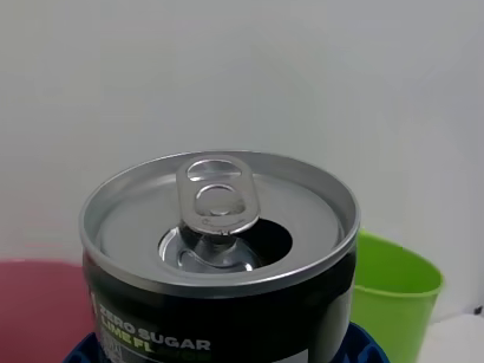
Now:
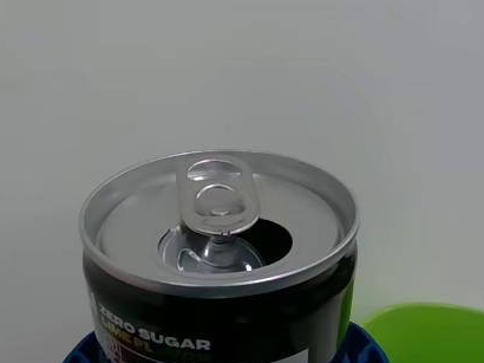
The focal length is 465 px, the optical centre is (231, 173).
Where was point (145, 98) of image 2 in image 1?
[184, 55]
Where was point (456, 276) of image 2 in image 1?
[376, 228]
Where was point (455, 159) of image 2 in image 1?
[380, 139]
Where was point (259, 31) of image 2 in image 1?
[253, 28]
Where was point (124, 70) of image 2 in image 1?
[175, 37]
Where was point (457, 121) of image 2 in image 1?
[383, 112]
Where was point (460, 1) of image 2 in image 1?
[390, 31]
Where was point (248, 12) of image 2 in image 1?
[248, 16]
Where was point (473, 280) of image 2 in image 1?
[390, 236]
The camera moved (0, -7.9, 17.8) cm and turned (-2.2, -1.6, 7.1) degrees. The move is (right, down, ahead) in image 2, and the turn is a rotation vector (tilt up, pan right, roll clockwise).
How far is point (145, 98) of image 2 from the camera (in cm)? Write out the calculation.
In image 1: (184, 55)
Lens distortion: small
With the camera's turn undone = (184, 55) rotated by (2.2, 1.6, -7.1) degrees = (181, 42)
Parallax in y = 42 - 98 = -56 px
Pixels from centre = 42 - 173 = -131 px
Depth = (focal length × move down - pixels from centre × move ahead) / parallax = (465 × (-7.9) - (-131) × 17.8) / (-56) = (-3673.5 - (-2331.8)) / (-56) = -1341.7 / (-56) = 24.0 cm
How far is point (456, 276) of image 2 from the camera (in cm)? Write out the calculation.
In image 1: (376, 228)
Lens distortion: small
With the camera's turn undone = (376, 228) rotated by (2.2, 1.6, -7.1) degrees = (395, 191)
Parallax in y = 191 - 276 = -85 px
Pixels from centre = 191 - 173 = 18 px
Depth = (focal length × move down - pixels from centre × move ahead) / parallax = (465 × (-7.9) - 18 × 17.8) / (-85) = (-3673.5 - 320.4) / (-85) = -3993.9 / (-85) = 47.0 cm
